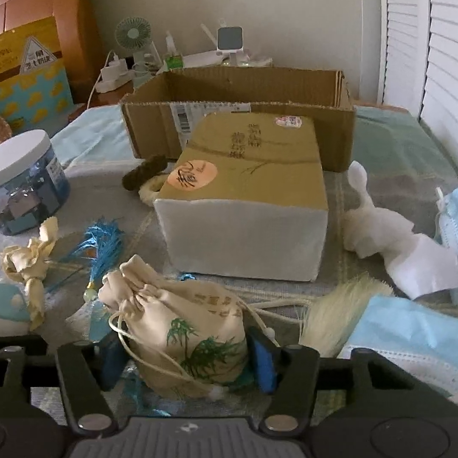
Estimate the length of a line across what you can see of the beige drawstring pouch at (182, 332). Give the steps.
Actual size ≈ 7.2 cm
Edges: (112, 270), (235, 378)
Size in pixels = √((235 − 112)² + (378 − 270)²) = 164 px
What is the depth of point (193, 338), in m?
0.119
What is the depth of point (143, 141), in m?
0.310
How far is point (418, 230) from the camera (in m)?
0.193
